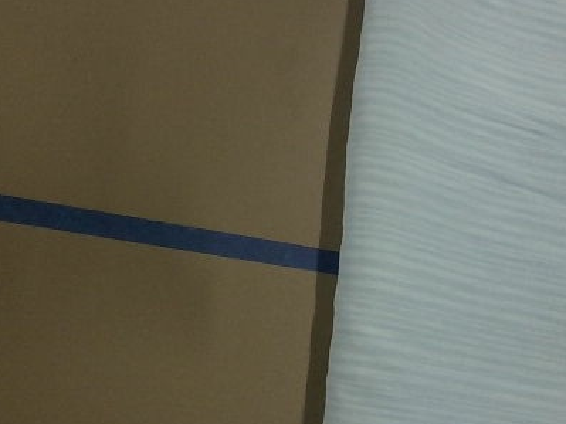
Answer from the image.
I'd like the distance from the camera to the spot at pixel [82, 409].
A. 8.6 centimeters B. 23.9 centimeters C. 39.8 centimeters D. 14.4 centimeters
B
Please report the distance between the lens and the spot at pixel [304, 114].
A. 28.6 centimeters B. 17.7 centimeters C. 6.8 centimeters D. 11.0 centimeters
A
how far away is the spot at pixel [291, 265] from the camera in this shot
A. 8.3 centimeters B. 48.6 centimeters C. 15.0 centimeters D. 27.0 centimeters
D
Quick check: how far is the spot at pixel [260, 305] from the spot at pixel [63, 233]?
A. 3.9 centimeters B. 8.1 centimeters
B
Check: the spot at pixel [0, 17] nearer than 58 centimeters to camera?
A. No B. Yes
B
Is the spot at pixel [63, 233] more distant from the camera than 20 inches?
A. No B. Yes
A
